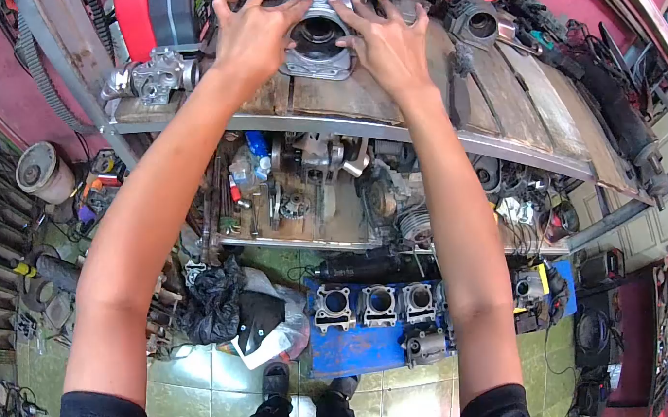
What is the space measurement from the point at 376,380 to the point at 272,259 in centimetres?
76.3

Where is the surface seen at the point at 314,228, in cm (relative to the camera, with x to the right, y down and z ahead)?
(-6.3, 6.2, 94.2)

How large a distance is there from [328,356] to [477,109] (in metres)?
0.741

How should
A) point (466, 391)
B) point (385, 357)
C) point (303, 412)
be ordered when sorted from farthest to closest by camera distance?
point (303, 412)
point (385, 357)
point (466, 391)

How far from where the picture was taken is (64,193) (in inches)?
45.91

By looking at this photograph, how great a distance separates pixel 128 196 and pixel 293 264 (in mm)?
1199

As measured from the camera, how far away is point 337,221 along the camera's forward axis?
96.6 centimetres

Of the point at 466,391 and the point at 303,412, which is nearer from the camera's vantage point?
the point at 466,391

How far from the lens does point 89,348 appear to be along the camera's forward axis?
152mm

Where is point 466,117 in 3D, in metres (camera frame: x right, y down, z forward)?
(0.204, -0.138, 0.411)

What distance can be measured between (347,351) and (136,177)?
2.579 feet

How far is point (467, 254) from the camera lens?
0.283m

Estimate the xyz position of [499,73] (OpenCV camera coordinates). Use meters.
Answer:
(0.386, -0.308, 0.559)

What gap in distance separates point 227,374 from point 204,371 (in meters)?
0.112

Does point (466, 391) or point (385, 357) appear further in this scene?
point (385, 357)

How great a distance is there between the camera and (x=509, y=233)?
110.2cm

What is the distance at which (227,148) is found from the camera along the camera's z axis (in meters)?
0.967

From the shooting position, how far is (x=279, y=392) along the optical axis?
3.476 ft

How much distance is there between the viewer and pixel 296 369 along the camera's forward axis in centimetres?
121.0

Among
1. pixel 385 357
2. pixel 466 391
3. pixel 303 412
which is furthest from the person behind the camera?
pixel 303 412

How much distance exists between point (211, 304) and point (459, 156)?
3.371ft

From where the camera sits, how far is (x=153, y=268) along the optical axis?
0.230 metres
